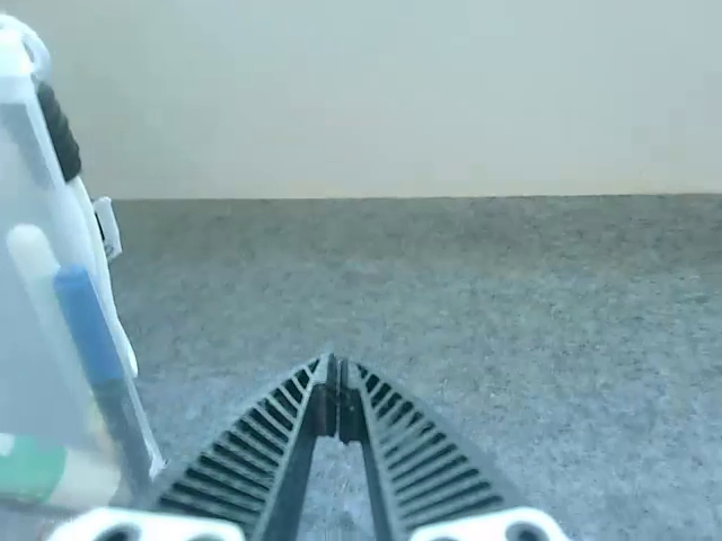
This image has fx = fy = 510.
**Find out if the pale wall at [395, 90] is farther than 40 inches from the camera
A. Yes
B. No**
B. No

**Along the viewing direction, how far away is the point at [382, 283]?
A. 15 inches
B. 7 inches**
A. 15 inches

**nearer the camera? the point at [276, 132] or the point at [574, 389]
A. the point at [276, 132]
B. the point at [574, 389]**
B. the point at [574, 389]

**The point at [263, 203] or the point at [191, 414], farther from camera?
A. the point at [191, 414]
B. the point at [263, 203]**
B. the point at [263, 203]

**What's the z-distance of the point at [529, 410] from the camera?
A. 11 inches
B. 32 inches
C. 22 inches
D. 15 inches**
A. 11 inches

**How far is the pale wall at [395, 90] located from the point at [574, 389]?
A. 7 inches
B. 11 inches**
B. 11 inches

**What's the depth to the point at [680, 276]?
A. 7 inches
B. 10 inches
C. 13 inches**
C. 13 inches

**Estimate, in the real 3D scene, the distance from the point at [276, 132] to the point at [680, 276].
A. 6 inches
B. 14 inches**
B. 14 inches

